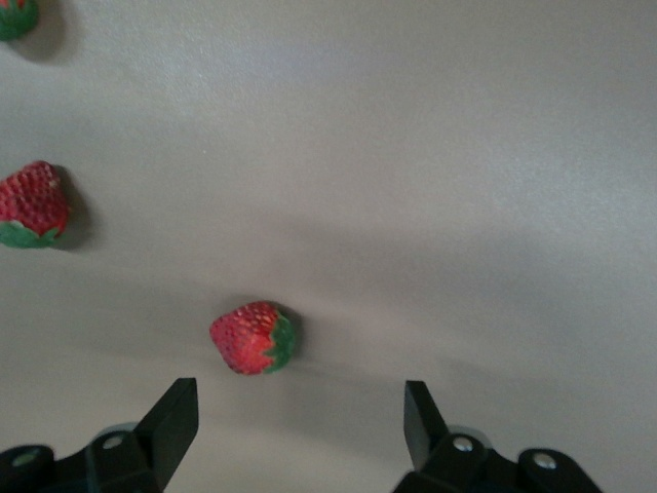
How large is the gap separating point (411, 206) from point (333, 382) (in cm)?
9.6

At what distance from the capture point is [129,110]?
6.70 inches

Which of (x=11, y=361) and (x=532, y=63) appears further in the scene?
(x=11, y=361)

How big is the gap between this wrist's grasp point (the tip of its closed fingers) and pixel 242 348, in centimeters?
3.2

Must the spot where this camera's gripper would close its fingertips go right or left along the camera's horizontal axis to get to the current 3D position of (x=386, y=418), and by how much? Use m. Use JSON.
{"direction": "right", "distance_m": 0.040}

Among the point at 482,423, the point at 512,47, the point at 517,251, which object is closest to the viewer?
the point at 512,47

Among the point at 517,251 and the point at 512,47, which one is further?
the point at 517,251

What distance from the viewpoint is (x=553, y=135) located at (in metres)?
0.175

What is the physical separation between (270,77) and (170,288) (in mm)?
106

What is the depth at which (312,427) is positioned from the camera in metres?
0.206

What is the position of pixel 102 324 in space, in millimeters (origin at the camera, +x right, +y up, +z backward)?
(-111, -37, -192)

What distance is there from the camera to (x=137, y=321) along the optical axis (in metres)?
0.192

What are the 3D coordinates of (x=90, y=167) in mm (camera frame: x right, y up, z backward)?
(-107, 36, -176)

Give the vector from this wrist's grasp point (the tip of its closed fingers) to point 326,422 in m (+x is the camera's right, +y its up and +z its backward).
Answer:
(0.009, -0.031, -0.042)

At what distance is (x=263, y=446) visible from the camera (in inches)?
8.19

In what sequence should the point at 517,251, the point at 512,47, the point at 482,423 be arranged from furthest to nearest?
the point at 482,423 > the point at 517,251 > the point at 512,47

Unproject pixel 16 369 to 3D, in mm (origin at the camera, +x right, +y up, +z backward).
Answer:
(-156, -60, -196)

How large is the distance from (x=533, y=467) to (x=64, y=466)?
0.121m

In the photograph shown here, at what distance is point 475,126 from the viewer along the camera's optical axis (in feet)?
0.569

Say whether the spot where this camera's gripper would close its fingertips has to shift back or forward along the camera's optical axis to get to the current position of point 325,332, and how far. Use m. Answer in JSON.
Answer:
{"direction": "forward", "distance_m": 0.031}

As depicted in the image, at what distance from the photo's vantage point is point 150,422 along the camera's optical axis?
0.120 metres

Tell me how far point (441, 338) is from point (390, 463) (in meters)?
0.076

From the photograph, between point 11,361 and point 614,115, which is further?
point 11,361

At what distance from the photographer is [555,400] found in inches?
8.04

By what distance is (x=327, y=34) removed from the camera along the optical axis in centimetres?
16.4

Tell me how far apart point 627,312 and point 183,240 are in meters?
0.218

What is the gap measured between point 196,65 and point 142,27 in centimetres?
2.6
